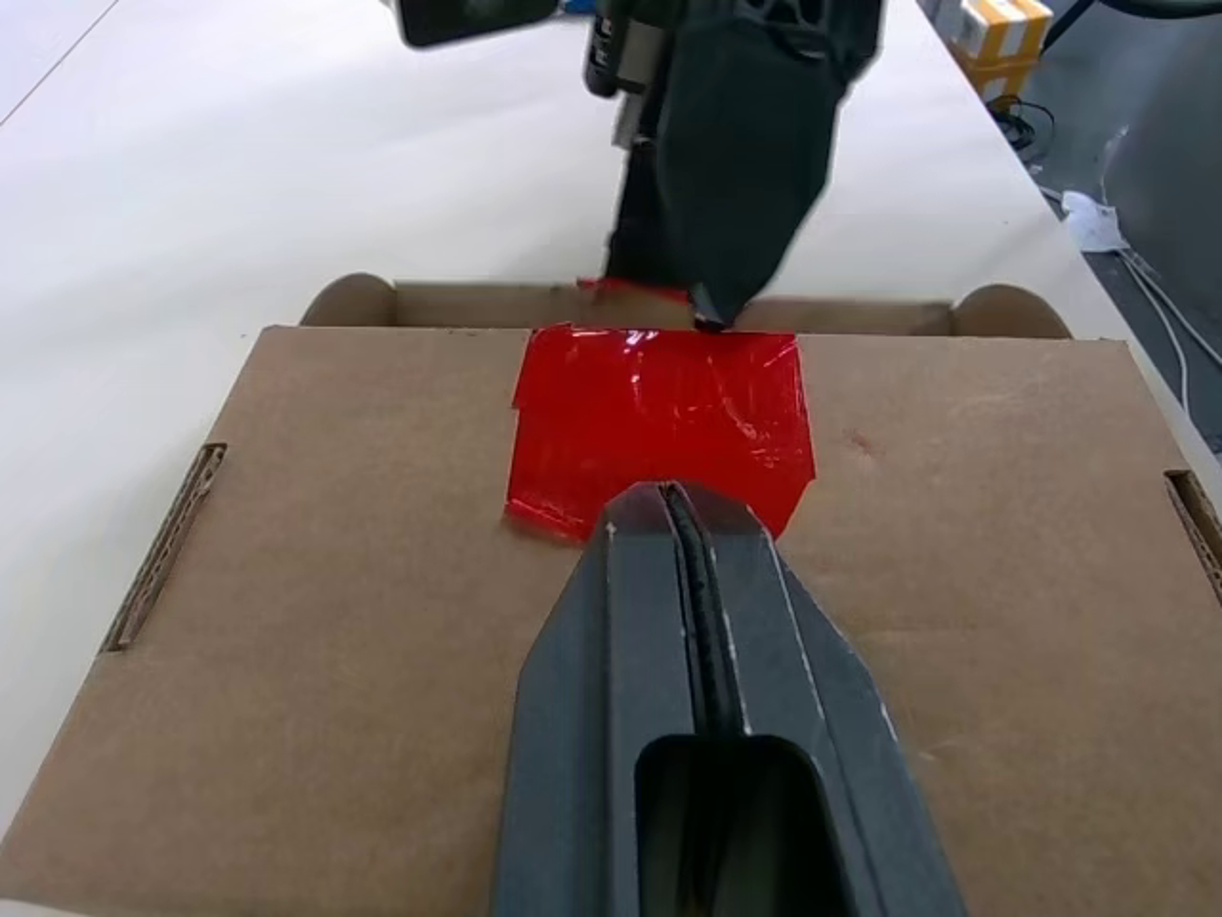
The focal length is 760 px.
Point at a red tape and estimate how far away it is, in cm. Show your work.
Pixel: (659, 430)
Endpoints: (516, 432), (810, 442)
Span in the image = sqrt((810 - 516)^2 + (442 - 432)^2) = 294 px
True span: about 4.5 cm
Depth = focal length * true span / span in the image = 760 * 4.5 / 294 = 11.6 cm
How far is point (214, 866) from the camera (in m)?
0.081
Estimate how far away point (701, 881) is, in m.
0.060
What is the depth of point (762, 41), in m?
0.111
